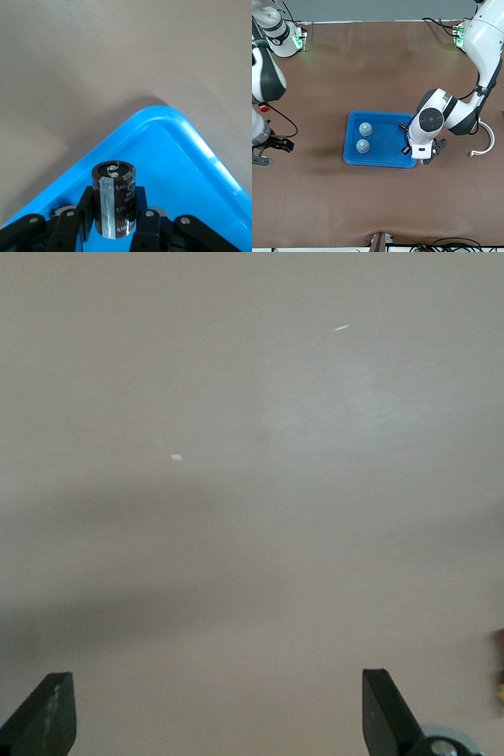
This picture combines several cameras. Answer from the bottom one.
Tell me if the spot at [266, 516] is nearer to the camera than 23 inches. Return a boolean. True
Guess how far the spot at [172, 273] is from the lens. It's about 14.8 inches away.
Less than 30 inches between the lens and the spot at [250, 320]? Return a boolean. True
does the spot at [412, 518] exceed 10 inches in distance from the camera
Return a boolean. True
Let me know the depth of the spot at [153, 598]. It's 15.7 inches away.
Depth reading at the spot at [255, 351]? Its depth is about 15.2 inches.
